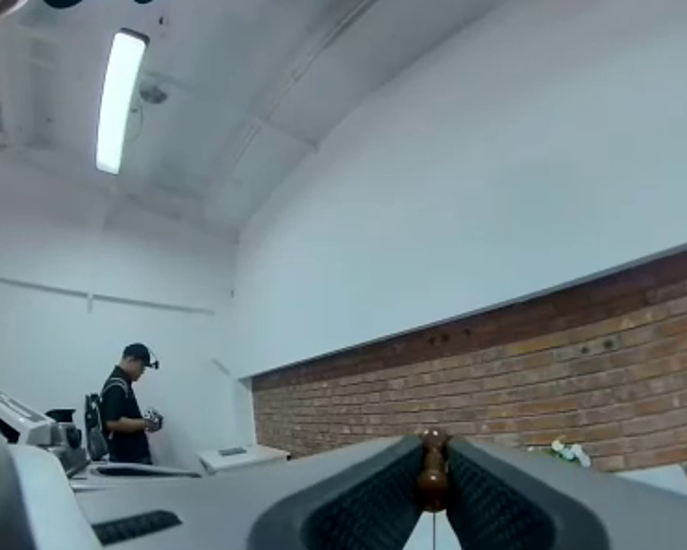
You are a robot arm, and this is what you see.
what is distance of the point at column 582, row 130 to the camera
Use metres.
0.69
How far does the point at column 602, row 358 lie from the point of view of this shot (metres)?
0.61
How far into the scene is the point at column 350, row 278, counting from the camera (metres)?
1.54
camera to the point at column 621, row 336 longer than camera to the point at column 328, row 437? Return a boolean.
False
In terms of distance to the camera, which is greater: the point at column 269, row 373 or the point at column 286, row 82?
point at column 269, row 373
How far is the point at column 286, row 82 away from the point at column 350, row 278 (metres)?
1.46
